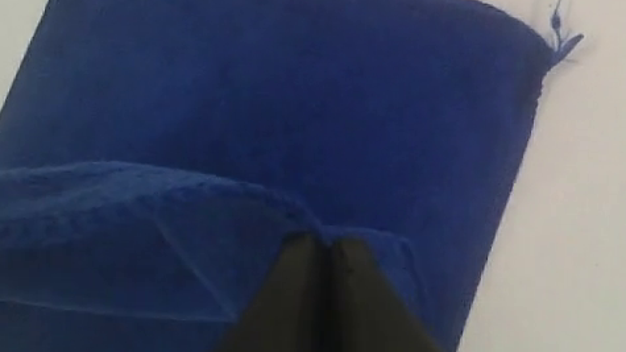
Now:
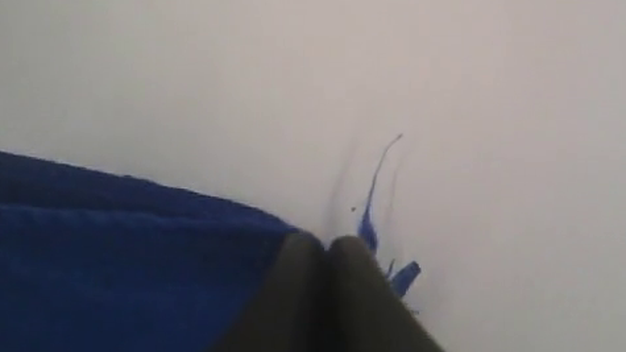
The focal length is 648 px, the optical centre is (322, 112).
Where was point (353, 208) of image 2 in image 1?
[550, 5]
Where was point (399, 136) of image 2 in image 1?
out of view
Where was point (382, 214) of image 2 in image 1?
[565, 9]
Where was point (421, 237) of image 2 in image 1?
[585, 22]
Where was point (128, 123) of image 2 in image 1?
out of view
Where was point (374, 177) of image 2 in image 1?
out of view
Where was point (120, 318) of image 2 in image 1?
[428, 43]
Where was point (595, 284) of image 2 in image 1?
out of view
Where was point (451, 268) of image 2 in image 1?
[600, 38]
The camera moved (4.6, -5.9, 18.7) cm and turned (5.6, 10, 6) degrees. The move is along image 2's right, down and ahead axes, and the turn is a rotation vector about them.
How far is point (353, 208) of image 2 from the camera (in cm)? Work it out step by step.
In image 1: (550, 5)
Lens distortion: small
Without the rotation = (550, 5) rotated by (-5.6, -10, -6) degrees = (419, 56)
Parallax in y = 56 - 208 = -152 px
Pixels from centre = 56 - 112 = -56 px
Depth = (focal length * move down - pixels from centre * move ahead) / parallax = (648 * (-5.9) - (-56) * 18.7) / (-152) = (-3823.2 - (-1047.2)) / (-152) = -2776 / (-152) = 18.3 cm
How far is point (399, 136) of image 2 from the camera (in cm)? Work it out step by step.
In image 1: out of view, so can't triangulate
Depth ~ 18.9 cm
